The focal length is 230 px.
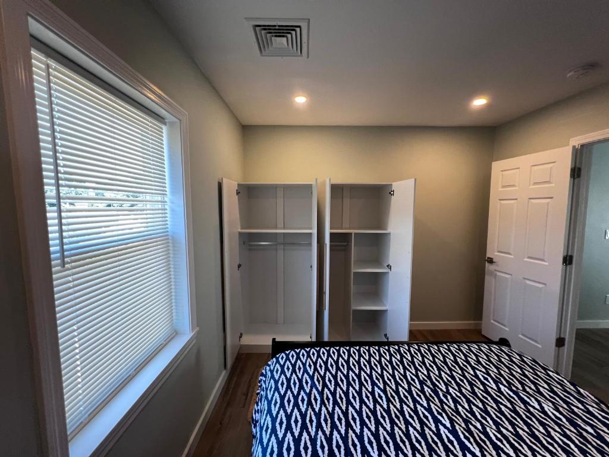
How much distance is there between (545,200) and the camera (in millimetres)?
2115

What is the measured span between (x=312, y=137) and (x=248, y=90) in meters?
1.03

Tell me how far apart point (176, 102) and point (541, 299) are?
11.1 ft

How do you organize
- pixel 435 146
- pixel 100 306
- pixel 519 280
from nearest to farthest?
pixel 100 306 → pixel 519 280 → pixel 435 146

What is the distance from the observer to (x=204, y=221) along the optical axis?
5.67 ft

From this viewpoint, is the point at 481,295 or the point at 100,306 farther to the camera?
the point at 481,295

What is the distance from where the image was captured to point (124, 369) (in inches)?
42.6

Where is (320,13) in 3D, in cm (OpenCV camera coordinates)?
(8, -108, 115)

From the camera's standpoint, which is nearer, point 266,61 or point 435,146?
point 266,61

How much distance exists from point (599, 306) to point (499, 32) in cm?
385

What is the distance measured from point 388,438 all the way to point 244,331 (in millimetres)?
2084

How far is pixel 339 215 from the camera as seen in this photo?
9.23 ft

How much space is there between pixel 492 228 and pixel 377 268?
1436 mm

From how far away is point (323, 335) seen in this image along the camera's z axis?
93.3 inches

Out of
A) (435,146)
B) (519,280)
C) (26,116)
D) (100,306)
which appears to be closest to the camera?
(26,116)

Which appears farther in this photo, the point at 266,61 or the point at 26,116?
the point at 266,61

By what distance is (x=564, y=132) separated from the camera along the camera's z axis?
6.80 feet

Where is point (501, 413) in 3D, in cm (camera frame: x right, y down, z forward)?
(85, 80, 98)

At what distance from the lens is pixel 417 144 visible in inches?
110

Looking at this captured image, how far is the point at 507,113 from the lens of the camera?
2.39 m

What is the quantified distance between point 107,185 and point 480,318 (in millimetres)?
3961

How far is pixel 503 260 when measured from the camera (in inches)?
98.6

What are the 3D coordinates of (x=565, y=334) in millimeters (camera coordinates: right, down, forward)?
(2320, 942, 2027)
